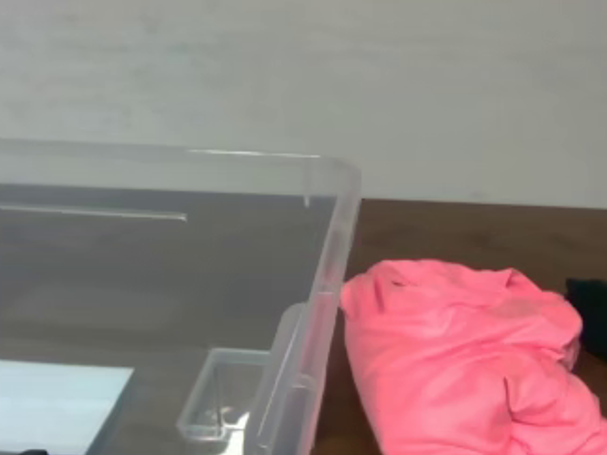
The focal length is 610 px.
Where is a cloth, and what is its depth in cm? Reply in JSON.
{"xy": [488, 424], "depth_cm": 29.0}
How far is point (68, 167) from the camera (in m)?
0.318
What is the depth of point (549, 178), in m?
0.594
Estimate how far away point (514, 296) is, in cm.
37.8
